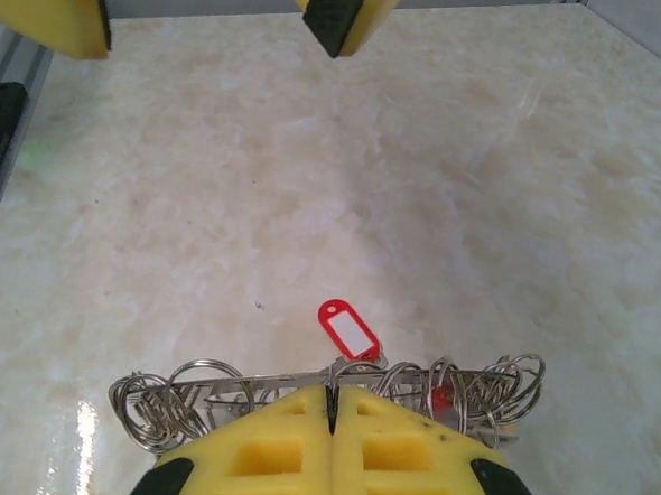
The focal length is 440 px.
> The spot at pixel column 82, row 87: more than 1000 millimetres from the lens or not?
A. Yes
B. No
B
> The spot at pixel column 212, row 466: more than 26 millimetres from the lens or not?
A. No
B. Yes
B
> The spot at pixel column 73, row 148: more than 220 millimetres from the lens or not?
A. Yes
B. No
A
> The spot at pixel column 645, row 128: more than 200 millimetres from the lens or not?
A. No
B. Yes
B
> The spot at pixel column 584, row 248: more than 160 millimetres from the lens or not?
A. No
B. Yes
B
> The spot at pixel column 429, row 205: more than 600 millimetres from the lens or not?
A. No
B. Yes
A
